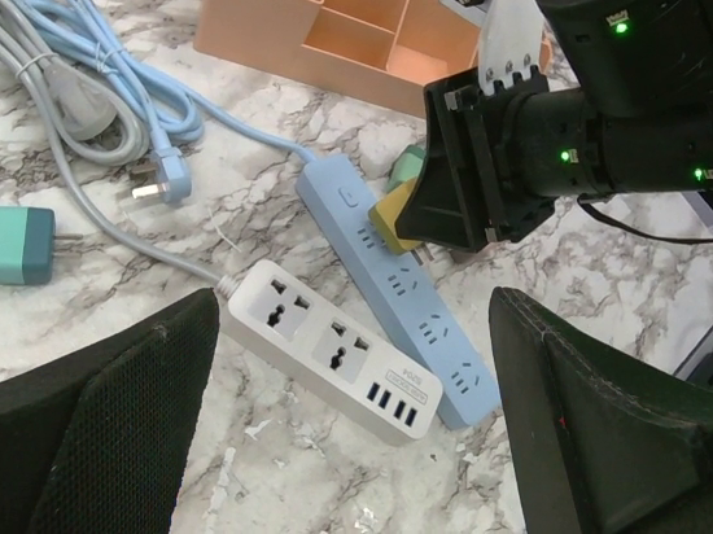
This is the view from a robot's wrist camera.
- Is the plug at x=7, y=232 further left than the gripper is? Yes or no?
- yes
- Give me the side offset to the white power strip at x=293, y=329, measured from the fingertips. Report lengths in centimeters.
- left: 4.9 cm
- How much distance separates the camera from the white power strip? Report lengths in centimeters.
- approximately 36.5 cm
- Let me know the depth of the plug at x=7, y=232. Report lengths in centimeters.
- approximately 31.6 cm
